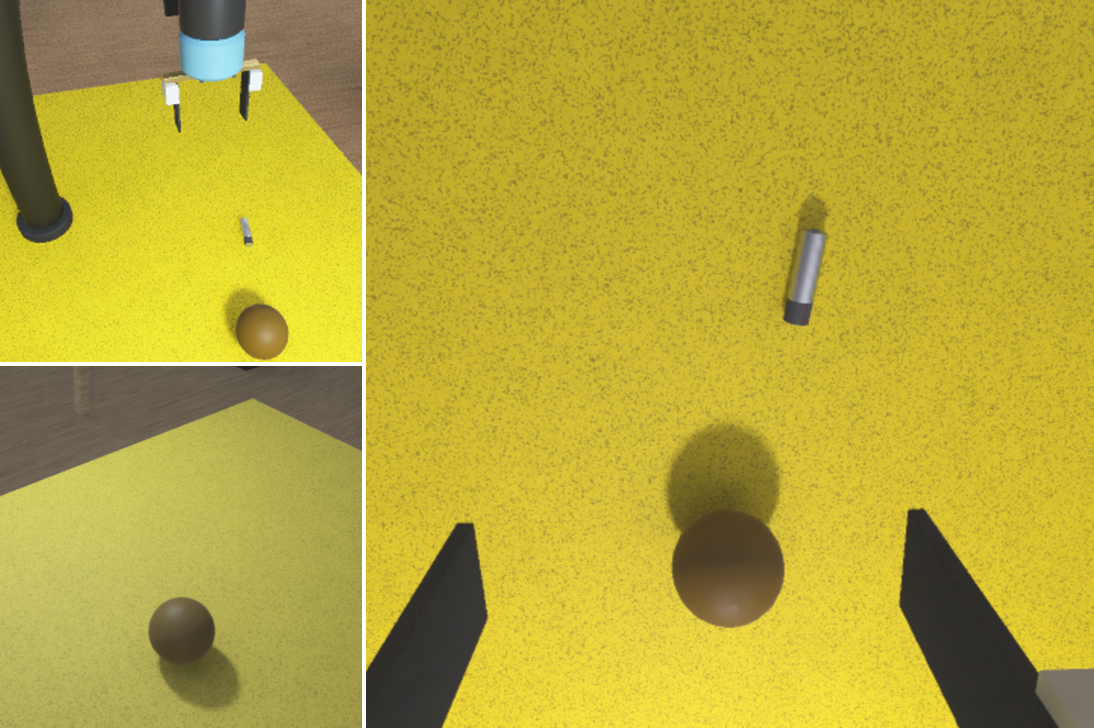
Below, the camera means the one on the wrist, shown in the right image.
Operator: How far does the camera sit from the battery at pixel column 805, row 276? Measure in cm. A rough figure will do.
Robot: 33
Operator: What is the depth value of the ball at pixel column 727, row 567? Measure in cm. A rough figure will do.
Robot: 34
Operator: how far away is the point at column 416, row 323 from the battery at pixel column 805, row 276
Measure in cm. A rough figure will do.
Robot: 21
